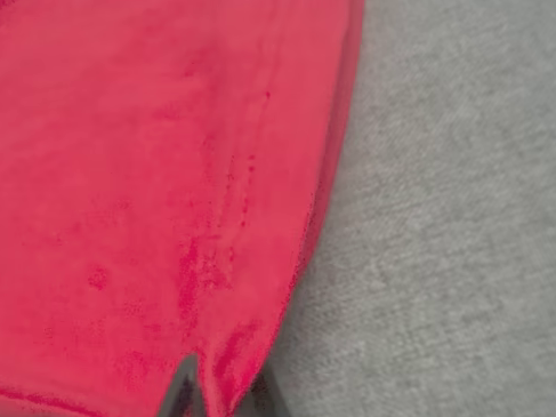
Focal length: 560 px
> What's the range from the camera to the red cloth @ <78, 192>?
125 mm
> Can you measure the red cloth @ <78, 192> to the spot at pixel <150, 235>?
26 mm
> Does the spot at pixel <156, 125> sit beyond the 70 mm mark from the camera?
Yes
